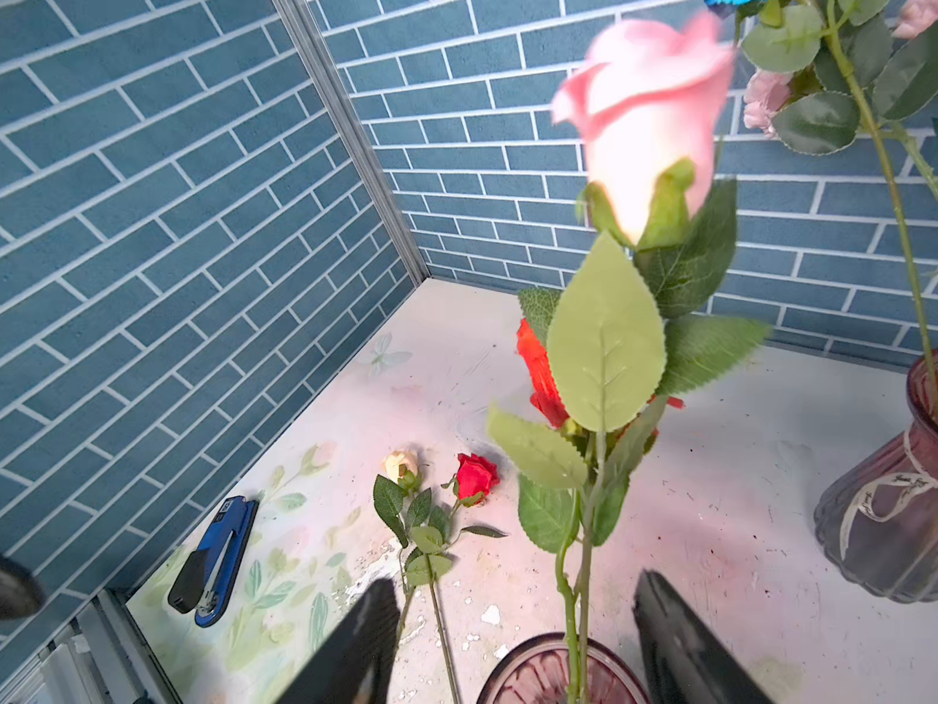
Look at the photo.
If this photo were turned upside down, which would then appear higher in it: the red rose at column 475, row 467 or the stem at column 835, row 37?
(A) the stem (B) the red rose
(B)
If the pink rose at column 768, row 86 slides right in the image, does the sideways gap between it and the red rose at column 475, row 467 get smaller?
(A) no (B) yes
(A)
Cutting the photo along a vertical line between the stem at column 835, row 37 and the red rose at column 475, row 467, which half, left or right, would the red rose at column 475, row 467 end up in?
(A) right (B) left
(B)
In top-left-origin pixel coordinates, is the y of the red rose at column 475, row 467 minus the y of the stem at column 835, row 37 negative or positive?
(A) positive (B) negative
(A)
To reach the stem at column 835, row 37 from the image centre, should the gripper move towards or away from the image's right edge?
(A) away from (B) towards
(B)
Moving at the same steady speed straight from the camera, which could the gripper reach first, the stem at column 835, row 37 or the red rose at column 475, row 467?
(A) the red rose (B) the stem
(B)
